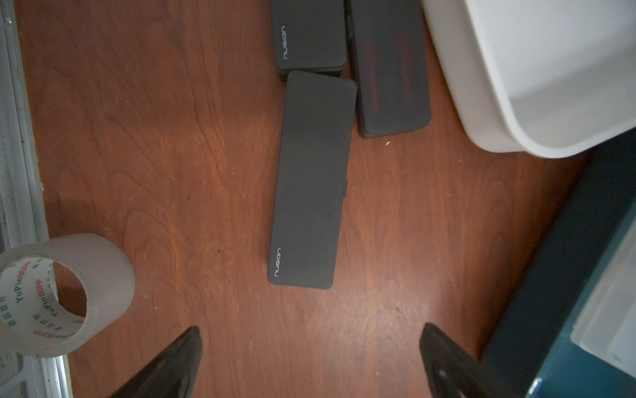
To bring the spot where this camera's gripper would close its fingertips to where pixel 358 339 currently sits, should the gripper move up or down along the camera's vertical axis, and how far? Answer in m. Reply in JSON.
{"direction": "down", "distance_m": 0.105}

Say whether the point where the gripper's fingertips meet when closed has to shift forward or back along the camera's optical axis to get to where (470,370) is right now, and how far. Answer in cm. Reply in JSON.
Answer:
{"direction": "back", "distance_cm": 2.8}

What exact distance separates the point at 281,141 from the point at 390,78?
0.410 ft

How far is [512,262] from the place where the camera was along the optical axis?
0.888 ft

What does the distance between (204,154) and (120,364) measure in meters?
0.24

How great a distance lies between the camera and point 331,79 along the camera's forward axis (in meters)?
0.21

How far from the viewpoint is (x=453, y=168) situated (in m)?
0.26

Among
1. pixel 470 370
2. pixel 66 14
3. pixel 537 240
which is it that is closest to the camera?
pixel 470 370

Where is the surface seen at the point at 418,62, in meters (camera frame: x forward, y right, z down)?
(0.224, 0.106, -0.133)

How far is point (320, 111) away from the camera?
215 millimetres

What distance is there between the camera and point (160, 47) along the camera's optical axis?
22.5cm

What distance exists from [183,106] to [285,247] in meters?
0.17

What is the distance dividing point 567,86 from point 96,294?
0.51m

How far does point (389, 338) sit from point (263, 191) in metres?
0.23

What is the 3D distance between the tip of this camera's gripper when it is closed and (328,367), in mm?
228

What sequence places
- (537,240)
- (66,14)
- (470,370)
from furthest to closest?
(537,240)
(66,14)
(470,370)

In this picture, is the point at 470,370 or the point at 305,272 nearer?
the point at 470,370

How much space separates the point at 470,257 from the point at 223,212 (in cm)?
29.5

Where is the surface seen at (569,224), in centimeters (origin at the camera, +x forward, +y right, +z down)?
(24.0, 27.7, 2.0)

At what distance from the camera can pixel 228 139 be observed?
238mm

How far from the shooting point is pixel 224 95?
0.766ft

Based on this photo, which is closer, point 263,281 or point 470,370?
point 470,370

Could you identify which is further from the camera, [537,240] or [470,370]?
[537,240]

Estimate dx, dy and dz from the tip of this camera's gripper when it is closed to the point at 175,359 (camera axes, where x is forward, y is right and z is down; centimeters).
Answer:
(-2.0, -4.7, -0.1)

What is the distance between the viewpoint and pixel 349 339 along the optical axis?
0.27 m

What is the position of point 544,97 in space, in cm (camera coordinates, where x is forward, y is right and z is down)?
(24.4, 25.3, -11.0)

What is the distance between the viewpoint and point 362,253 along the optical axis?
263mm
